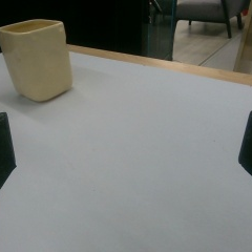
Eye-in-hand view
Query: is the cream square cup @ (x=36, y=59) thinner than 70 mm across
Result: No.
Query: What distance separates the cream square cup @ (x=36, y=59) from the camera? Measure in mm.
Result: 330 mm.
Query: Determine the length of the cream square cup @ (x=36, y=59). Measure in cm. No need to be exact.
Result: 14 cm.
